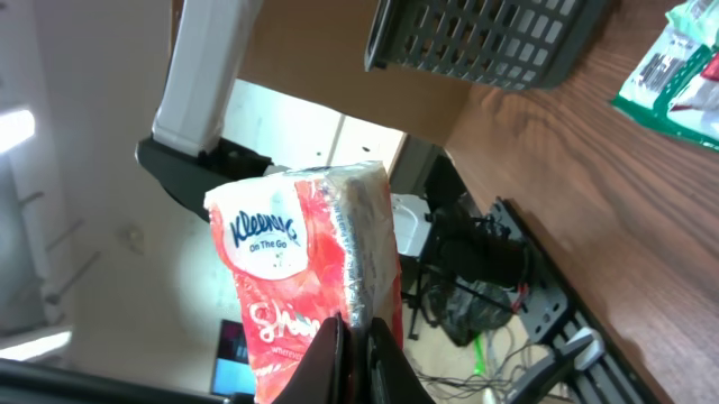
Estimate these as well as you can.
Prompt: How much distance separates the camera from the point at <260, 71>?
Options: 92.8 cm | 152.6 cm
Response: 92.8 cm

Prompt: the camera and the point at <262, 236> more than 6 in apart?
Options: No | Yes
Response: No

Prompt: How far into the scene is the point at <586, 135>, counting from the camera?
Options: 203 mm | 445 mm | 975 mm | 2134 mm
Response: 445 mm

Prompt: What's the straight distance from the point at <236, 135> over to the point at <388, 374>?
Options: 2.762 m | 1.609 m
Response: 2.762 m

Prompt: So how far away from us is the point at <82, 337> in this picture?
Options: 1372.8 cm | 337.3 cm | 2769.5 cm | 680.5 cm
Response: 337.3 cm

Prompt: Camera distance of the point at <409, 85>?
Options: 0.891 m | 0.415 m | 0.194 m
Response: 0.891 m

